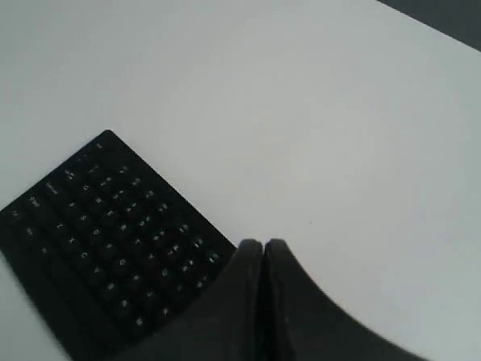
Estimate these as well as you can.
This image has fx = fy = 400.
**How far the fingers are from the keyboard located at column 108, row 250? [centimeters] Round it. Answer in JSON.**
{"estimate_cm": 26}

